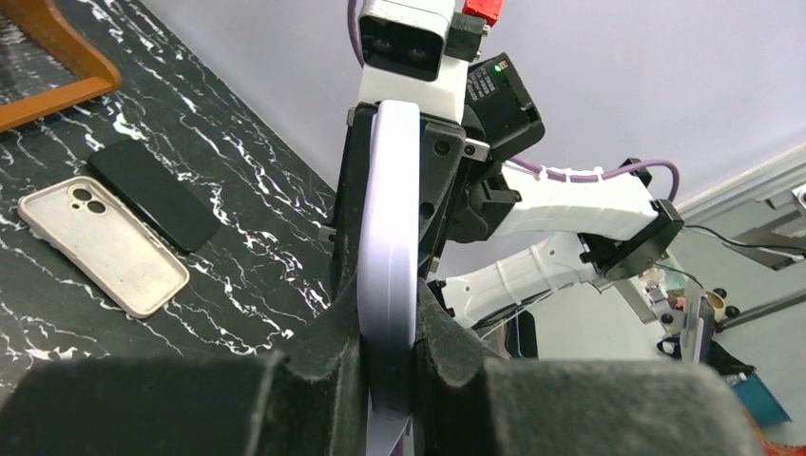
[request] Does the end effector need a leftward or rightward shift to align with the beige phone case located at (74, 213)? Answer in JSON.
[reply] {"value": "left"}
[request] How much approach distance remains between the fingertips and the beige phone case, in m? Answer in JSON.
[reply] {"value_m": 0.186}
